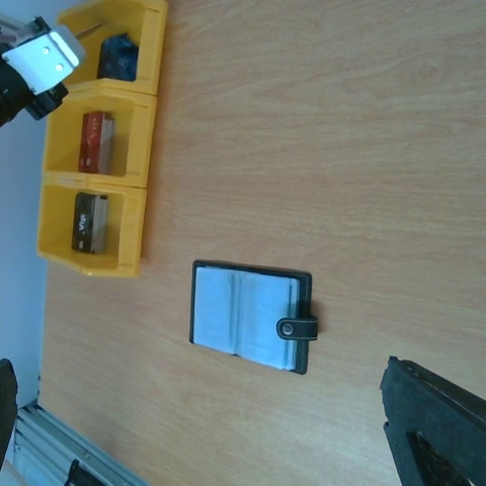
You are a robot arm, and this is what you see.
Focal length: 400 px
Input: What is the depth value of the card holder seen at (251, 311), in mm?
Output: 439 mm
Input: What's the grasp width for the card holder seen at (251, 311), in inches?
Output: 4.1 in
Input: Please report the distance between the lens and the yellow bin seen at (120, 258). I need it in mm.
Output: 532 mm
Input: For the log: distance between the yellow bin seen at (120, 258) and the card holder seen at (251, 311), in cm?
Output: 19.4 cm
